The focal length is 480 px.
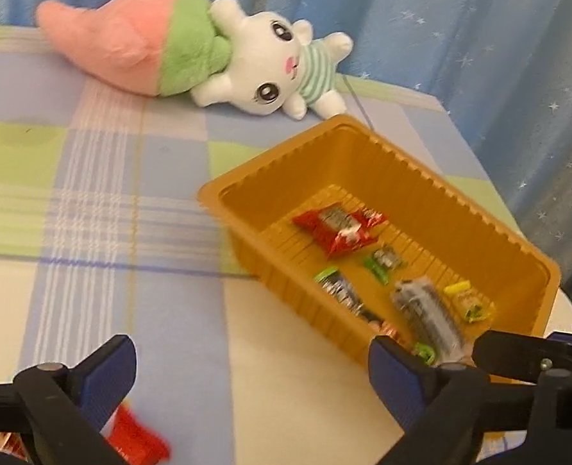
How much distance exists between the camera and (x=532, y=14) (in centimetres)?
76.7

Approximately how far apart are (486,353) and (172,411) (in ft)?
0.642

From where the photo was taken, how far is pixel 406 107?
693mm

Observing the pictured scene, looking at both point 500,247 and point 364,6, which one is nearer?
point 500,247

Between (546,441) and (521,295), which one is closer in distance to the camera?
(546,441)

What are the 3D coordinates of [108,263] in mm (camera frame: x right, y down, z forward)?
(-137, 25, 354)

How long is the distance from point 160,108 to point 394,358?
18.38 inches

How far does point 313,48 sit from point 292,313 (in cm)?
34.1

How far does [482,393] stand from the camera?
88 mm

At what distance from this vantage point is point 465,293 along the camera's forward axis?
1.378 feet

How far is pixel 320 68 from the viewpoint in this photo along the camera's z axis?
56.3 cm

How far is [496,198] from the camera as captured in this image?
58.3cm

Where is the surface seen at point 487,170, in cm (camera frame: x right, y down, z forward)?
(45.1, -13.7, 99.8)

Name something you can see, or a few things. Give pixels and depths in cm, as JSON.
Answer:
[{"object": "plush rabbit", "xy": [265, 68], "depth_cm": 50.8}, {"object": "checked tablecloth", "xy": [10, 181], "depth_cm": 37.9}]

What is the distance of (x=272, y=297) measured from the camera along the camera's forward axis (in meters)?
0.377

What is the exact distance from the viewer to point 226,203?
357 mm

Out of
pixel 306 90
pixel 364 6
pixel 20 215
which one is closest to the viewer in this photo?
pixel 20 215

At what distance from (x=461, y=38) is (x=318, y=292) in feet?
2.369
